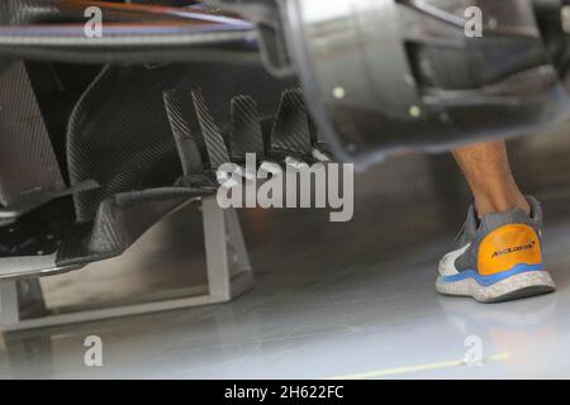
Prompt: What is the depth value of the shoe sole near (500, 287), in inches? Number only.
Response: 94.4

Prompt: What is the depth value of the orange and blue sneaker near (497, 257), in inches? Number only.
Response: 95.4

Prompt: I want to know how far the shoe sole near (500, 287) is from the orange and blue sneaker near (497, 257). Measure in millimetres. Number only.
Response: 54

